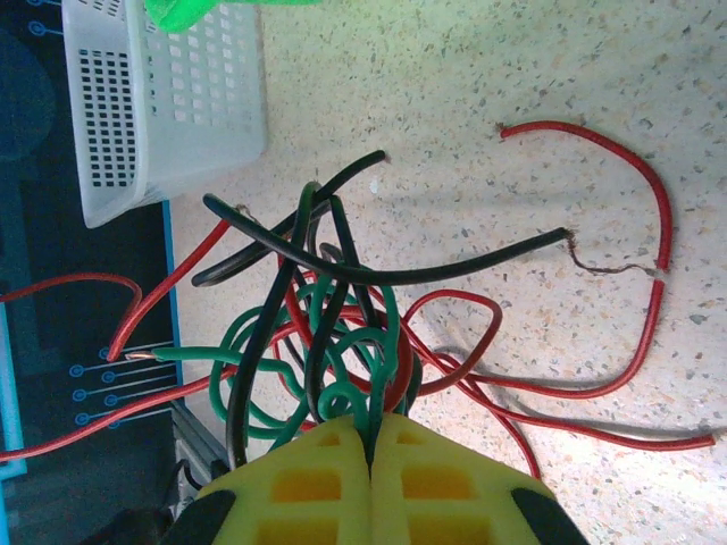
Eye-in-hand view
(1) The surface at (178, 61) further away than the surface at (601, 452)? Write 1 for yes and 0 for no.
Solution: 1
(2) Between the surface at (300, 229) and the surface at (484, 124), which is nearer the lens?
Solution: The surface at (300, 229)
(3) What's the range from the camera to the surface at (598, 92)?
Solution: 156 mm
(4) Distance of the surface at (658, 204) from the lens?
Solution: 144 mm
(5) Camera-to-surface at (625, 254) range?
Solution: 154 mm
